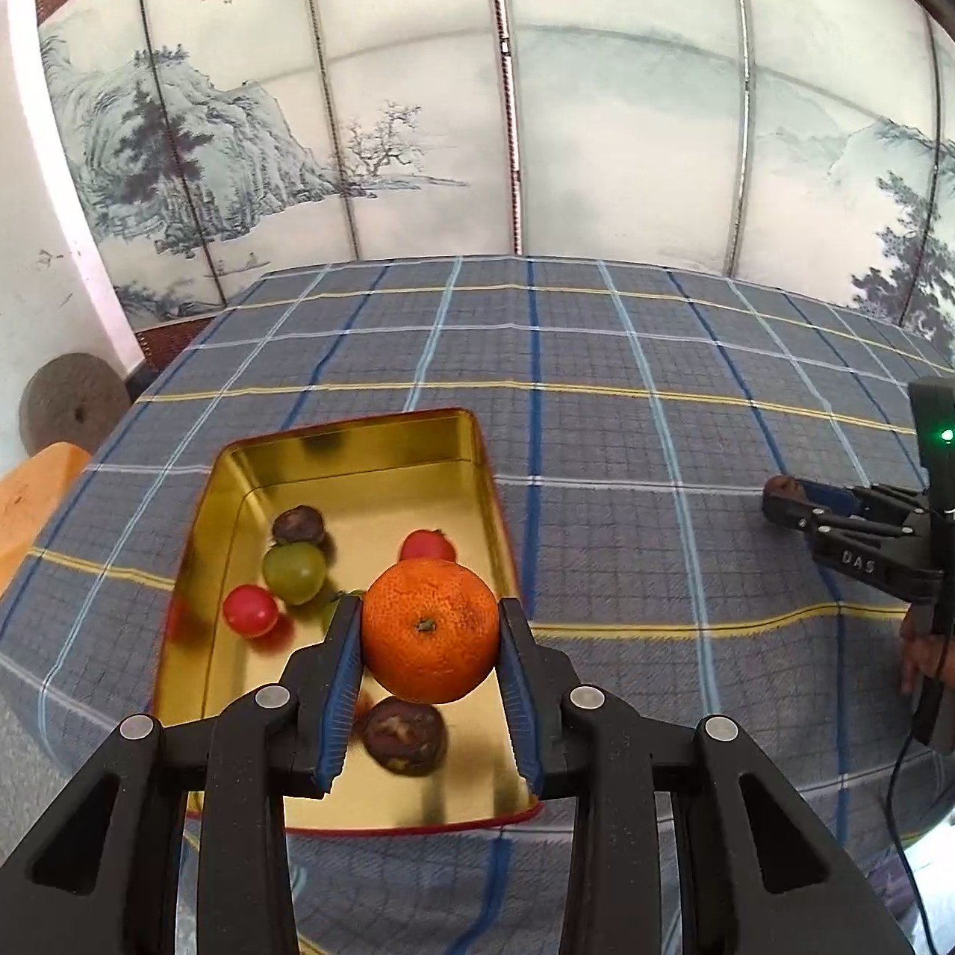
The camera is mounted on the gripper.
Q1. Please tell me whether the blue-grey plaid tablecloth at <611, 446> or the green grape is farther from the camera.
A1. The blue-grey plaid tablecloth.

Q2. Please tell me whether the orange tangerine or the painted folding screen is farther from the camera.
A2. The painted folding screen.

Q3. Please tell me whether the gold-lined red tin or the round grey stone is farther from the camera.
A3. The round grey stone.

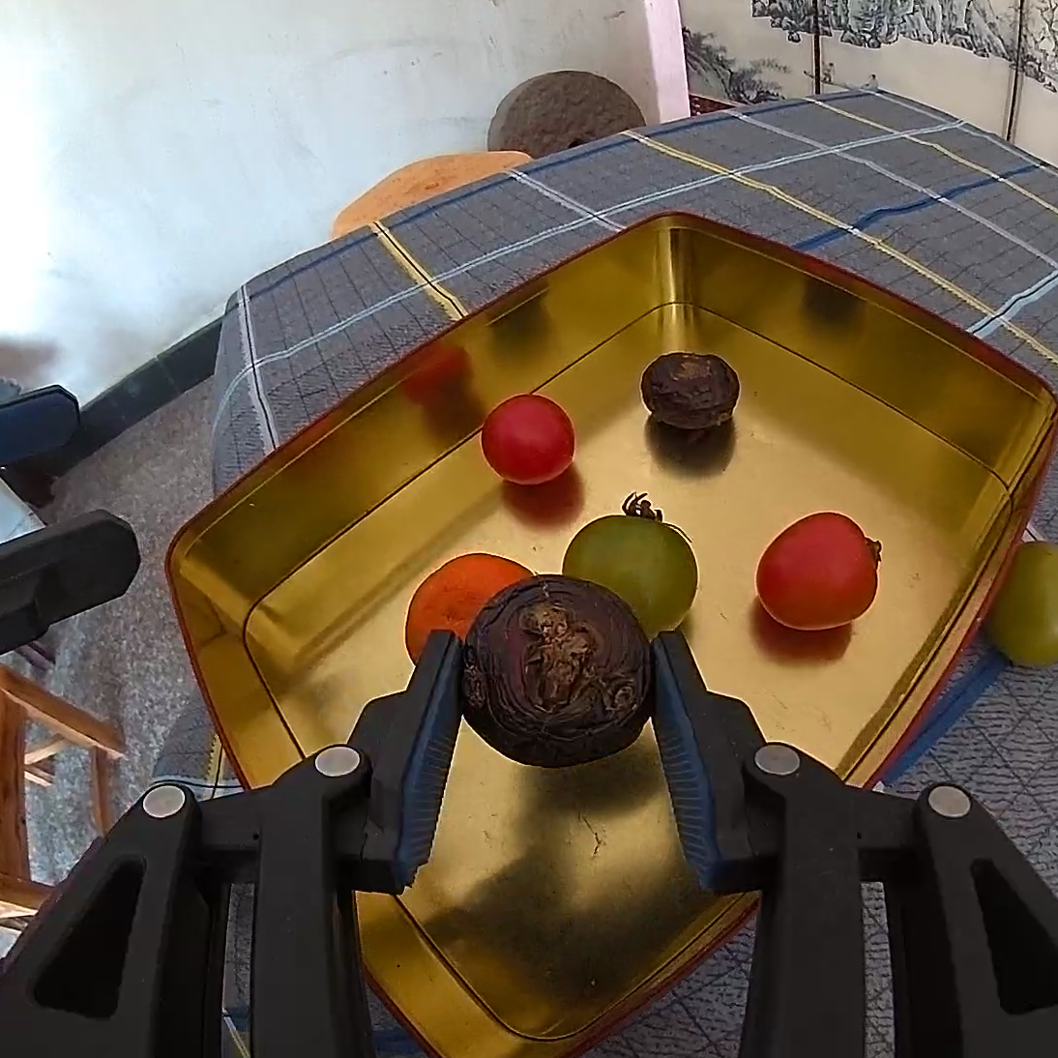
Q4. Please tell me whether the green fruit at <1040, 601> or the gold tin is farther from the camera.
A4. The gold tin.

Q5. Please tell me whether the orange fruit at <457, 589> or the dark wrinkled fruit at <690, 391> is farther from the camera.
A5. The dark wrinkled fruit.

